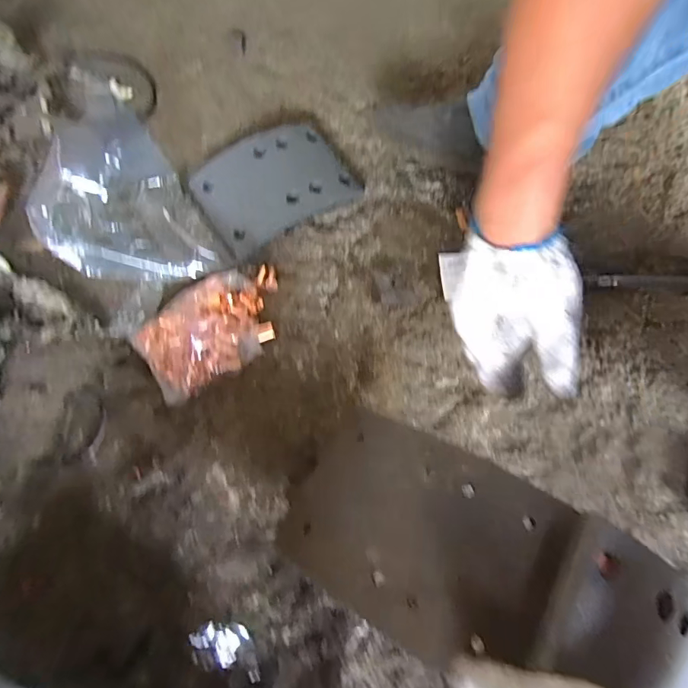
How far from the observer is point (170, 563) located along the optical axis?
435 mm

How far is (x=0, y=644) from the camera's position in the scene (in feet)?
1.31

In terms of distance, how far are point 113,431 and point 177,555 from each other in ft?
0.47

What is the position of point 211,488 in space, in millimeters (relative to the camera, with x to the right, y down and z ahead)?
(-134, 146, 453)

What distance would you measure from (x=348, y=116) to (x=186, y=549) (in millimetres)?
580

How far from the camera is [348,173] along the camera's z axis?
57.6 cm

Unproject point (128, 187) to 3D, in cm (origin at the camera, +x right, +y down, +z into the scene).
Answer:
(-27.3, -19.8, 56.7)

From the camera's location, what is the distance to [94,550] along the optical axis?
43.8 centimetres

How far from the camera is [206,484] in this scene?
0.45 metres

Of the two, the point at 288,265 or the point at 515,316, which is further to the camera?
the point at 288,265

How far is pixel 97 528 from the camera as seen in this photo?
1.462ft

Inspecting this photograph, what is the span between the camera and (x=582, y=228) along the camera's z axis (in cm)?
56.1

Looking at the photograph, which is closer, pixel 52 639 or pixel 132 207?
pixel 52 639

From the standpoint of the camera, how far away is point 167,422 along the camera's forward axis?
0.48m

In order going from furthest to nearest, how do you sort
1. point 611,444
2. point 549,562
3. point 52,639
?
point 611,444 > point 52,639 > point 549,562

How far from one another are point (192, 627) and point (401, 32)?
0.88 metres

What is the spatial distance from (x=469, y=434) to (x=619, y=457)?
0.530 ft

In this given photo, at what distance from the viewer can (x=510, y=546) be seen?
28.8 centimetres

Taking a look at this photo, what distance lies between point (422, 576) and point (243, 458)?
0.23 m

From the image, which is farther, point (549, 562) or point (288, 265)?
point (288, 265)

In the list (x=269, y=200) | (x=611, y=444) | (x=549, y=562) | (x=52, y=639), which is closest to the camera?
(x=549, y=562)

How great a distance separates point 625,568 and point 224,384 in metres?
0.38

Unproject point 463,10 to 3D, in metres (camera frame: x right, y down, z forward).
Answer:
(0.192, -0.536, 0.708)
